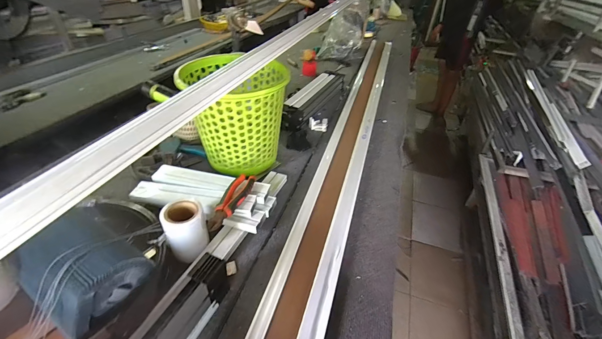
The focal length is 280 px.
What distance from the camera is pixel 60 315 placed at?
378 millimetres

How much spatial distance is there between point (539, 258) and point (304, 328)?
1.154 meters

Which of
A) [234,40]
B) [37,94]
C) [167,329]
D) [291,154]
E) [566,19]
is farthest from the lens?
[566,19]

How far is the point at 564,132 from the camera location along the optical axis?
52.90 inches

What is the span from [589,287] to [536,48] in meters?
1.953

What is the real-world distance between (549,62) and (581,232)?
1.549m

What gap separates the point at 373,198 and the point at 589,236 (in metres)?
1.002

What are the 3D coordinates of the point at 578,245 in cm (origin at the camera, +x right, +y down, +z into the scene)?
(104.4, 28.5, 105.3)

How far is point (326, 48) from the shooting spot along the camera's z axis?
1452 millimetres

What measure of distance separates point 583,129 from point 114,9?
9.048ft

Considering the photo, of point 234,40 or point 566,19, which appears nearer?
point 234,40

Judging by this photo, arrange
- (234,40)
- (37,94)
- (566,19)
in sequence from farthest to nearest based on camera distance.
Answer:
(566,19)
(37,94)
(234,40)

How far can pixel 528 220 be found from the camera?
1.264m

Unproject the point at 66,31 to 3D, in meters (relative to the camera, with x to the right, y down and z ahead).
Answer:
(-1.207, -0.709, 1.444)

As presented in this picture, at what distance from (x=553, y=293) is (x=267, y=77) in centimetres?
124.3

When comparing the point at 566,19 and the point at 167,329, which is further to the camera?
the point at 566,19

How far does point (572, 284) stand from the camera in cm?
98.9

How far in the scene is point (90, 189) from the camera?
0.323 m

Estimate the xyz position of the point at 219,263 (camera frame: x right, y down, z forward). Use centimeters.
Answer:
(-12.7, 14.5, 43.5)

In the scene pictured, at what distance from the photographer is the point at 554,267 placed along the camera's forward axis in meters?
1.055

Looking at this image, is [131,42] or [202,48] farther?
[202,48]

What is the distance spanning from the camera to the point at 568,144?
1.302 meters

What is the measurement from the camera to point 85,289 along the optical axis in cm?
36.5
